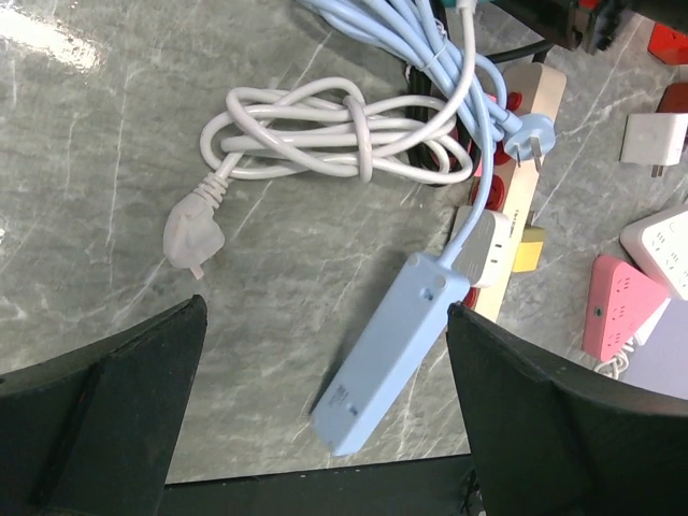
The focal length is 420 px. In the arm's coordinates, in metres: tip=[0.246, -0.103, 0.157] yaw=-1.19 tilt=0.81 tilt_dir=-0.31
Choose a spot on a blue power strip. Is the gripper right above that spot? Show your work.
Blue power strip: pixel (406, 323)
Where the gripper would land: (210, 236)
Error right in the image ≈ 0.120 m
Error up in the image ≈ -0.069 m
Image right, in the arm's axes = (cos(yaw), sin(yaw)) = (cos(-1.19), sin(-1.19)) = (0.372, -0.928)
Image up, in the arm's axes = (-sin(yaw), cos(yaw)) = (0.928, 0.372)
Move = error right × image right + error up × image up = 0.120 × (0.372, -0.928) + (-0.069) × (0.928, 0.372) = (-0.019, -0.137) m
Target = tip + move = (0.246, -0.103) + (-0.019, -0.137) = (0.227, -0.240) m
Distance to move = √((-0.019)² + (-0.137)²) = 0.138 m
Lined up (within 0.02 m)? 0.138 ≥ 0.02, so no
